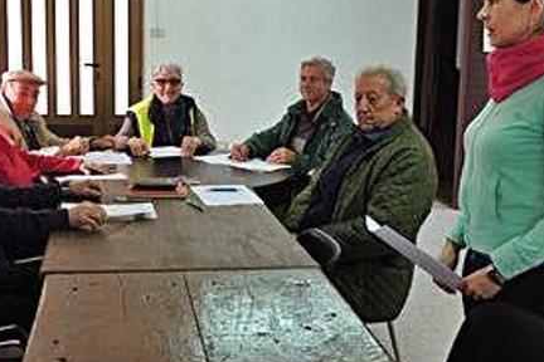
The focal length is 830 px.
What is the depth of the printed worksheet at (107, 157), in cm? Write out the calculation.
Edge pixels: (82, 156), (131, 159)
True size ≈ 25.6 cm
Size in pixels = √((131 - 82)² + (159 - 156)²) = 49 px
Depth = focal length × true size / size in pixels = 830 × 25.6 / 49 = 433.6 cm
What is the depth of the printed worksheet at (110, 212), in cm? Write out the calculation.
Edge pixels: (61, 208), (154, 207)
True size ≈ 32.5 cm
Size in pixels = √((154 - 61)² + (208 - 207)²) = 93 px
Depth = focal length × true size / size in pixels = 830 × 32.5 / 93 = 290.1 cm
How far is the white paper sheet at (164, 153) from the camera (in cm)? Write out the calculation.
Edge pixels: (148, 153), (183, 151)
True size ≈ 19.0 cm
Size in pixels = √((183 - 148)² + (153 - 151)²) = 35 px
Depth = focal length × true size / size in pixels = 830 × 19.0 / 35 = 450.6 cm
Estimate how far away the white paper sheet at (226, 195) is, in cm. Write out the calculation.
Edge pixels: (192, 195), (258, 195)
True size ≈ 26.1 cm
Size in pixels = 258 - 192 = 66 px
Depth = focal length × true size / size in pixels = 830 × 26.1 / 66 = 328.2 cm
